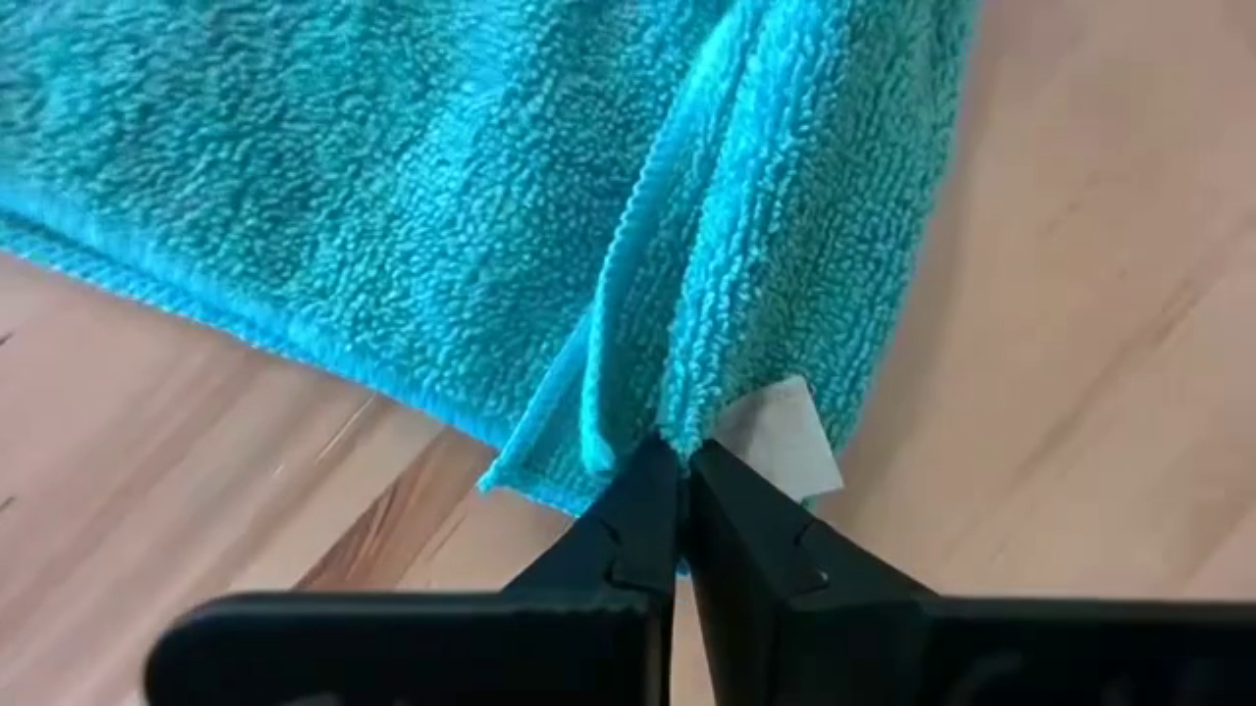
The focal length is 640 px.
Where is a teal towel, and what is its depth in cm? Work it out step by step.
Location: (546, 208)
Endpoints: (20, 255), (913, 255)
Apparent size = 913 − 20 = 893 px
True size ≈ 15.5 cm
Depth = focal length × true size ÷ apparent size = 640 × 15.5 ÷ 893 = 11.1 cm
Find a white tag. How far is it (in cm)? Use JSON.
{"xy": [770, 430], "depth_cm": 11.4}
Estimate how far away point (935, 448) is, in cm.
12.7
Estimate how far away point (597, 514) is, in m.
0.08
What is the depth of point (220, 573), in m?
0.11
